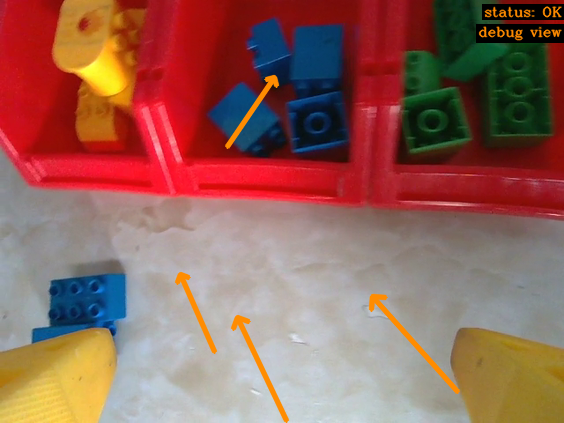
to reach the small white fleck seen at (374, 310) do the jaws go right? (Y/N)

Y

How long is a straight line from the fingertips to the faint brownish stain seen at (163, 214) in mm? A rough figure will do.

About 193 millimeters from the faint brownish stain seen at (163, 214).

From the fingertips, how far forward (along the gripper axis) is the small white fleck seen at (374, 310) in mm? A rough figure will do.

103 millimeters more.

